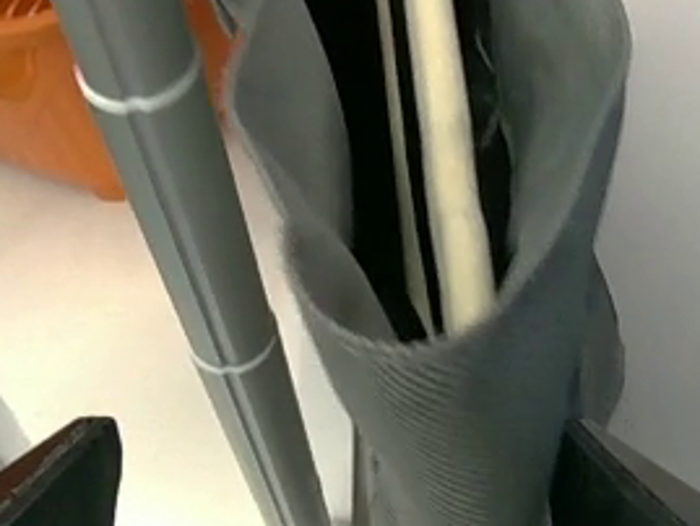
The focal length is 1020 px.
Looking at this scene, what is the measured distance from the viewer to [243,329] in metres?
0.239

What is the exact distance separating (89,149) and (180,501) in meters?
0.195

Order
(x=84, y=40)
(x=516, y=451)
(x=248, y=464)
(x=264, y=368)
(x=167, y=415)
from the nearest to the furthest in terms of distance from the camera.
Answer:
(x=516, y=451) < (x=84, y=40) < (x=264, y=368) < (x=248, y=464) < (x=167, y=415)

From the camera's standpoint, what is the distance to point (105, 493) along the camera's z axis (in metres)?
0.140

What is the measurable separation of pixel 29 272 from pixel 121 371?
0.306 ft

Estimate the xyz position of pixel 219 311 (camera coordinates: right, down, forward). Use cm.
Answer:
(-2.9, 1.1, 22.8)

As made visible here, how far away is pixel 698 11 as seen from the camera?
62.2cm

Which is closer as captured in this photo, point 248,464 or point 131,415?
point 248,464

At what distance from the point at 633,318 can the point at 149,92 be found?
15.74 inches

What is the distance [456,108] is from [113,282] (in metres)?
0.474

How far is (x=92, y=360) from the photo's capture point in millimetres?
558

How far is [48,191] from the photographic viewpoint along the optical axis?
24.66 inches

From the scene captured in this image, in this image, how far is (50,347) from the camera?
1.862 ft

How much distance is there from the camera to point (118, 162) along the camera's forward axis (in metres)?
0.187

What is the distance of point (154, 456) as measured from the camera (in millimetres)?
523

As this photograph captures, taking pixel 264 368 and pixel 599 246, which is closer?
pixel 264 368

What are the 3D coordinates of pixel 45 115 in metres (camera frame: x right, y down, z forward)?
(-0.157, -0.075, 0.527)

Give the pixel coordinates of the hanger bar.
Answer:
[428, 32]
